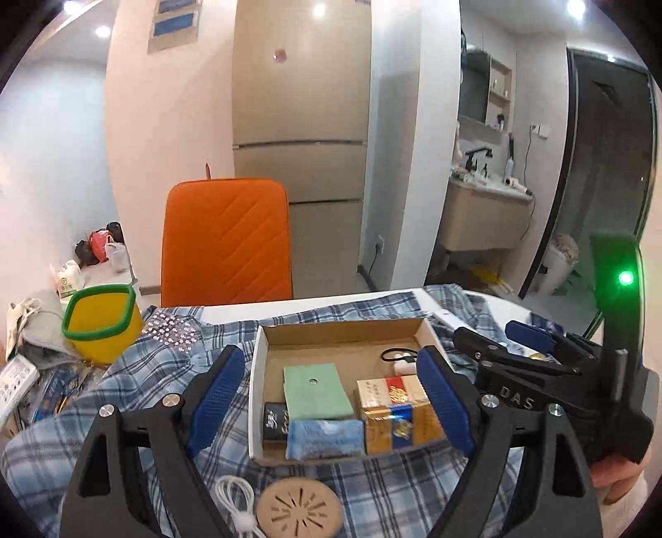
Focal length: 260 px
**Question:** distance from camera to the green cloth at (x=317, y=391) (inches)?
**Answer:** 10.9 inches from the camera.

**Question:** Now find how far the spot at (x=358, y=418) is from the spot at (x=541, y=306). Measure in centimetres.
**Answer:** It's about 227.6 centimetres.

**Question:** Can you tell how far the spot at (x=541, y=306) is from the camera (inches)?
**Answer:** It's 64.9 inches away.

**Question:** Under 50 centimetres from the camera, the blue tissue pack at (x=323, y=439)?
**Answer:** yes

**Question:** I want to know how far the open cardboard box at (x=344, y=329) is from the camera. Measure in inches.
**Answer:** It's roughly 14.0 inches from the lens.

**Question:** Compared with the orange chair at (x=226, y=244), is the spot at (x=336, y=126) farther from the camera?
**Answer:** yes

